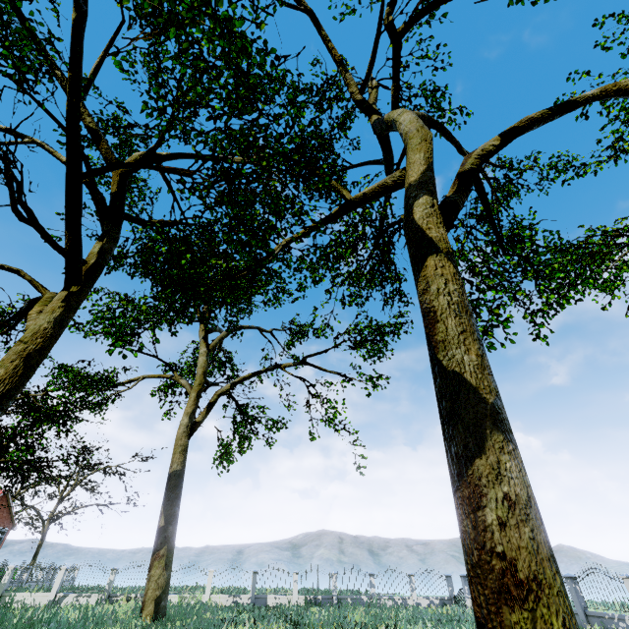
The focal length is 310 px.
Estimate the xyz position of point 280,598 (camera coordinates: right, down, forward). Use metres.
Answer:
(-2.44, 20.38, 22.61)

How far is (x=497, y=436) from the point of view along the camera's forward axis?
11.9ft

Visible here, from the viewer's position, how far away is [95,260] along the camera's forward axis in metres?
9.13

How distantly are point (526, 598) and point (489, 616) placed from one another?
1.28 ft

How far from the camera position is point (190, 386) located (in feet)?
75.6

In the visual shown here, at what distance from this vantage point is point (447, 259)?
206 inches

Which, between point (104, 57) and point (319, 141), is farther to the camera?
point (319, 141)

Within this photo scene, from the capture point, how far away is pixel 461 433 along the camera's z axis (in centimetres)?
377

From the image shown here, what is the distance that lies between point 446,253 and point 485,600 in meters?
4.48

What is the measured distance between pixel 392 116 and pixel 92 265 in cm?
992

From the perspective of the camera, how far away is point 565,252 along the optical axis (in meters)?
17.7

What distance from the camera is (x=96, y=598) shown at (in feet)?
68.5

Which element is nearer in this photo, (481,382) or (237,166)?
(481,382)

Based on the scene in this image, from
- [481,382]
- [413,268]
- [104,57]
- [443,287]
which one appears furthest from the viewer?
[104,57]

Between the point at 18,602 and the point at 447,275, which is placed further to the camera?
the point at 18,602

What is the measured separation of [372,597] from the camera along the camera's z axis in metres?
23.5

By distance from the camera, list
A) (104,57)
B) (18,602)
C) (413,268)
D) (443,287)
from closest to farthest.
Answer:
(443,287), (413,268), (104,57), (18,602)

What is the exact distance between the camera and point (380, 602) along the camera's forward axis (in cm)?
2348

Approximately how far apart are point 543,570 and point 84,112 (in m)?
15.7

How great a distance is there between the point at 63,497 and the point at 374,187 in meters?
52.4

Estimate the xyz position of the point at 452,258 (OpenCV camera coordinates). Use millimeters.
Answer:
(2333, -938, 5312)

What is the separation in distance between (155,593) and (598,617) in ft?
68.8

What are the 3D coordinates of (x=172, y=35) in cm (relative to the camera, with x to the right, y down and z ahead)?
(-362, -710, 802)
